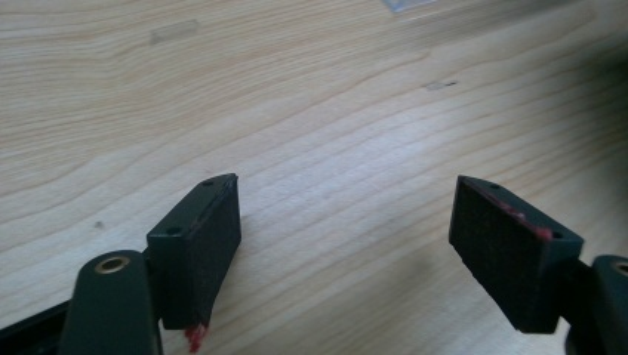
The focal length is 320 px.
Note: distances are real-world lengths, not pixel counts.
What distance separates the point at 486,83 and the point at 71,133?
0.23 metres

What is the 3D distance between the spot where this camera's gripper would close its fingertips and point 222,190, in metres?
0.04

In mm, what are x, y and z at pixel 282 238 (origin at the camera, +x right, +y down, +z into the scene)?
(-15, 28, 147)

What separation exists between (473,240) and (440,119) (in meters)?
0.11

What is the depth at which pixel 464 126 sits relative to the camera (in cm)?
18.9

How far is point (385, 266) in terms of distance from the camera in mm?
152

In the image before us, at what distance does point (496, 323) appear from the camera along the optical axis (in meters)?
0.15

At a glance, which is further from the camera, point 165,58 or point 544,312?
point 165,58

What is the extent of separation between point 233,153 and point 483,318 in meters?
0.14

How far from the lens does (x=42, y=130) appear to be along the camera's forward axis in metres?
0.14

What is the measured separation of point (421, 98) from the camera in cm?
19.0

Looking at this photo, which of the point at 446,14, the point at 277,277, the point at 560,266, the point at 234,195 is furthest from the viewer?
the point at 446,14

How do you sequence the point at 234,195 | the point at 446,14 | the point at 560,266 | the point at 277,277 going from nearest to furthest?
1. the point at 560,266
2. the point at 234,195
3. the point at 277,277
4. the point at 446,14

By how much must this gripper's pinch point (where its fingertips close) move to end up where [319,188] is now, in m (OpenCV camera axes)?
(-0.007, -0.002, 0.047)

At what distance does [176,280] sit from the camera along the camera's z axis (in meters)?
0.07

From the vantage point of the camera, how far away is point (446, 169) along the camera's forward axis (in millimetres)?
177

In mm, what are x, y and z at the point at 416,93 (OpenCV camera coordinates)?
(61, -50, 191)

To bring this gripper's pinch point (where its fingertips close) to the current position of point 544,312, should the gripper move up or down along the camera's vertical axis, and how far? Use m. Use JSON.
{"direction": "down", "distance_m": 0.023}

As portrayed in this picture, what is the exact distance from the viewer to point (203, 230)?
74 mm

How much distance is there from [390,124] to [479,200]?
96 millimetres

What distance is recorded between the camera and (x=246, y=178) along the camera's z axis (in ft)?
0.51

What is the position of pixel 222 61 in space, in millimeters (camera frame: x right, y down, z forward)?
(-50, -64, 175)

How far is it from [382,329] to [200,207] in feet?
0.34

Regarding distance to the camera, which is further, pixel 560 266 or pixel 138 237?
pixel 138 237

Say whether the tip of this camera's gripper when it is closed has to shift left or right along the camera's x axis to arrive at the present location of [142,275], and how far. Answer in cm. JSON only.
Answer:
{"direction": "left", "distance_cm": 4.2}

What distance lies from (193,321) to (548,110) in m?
0.23
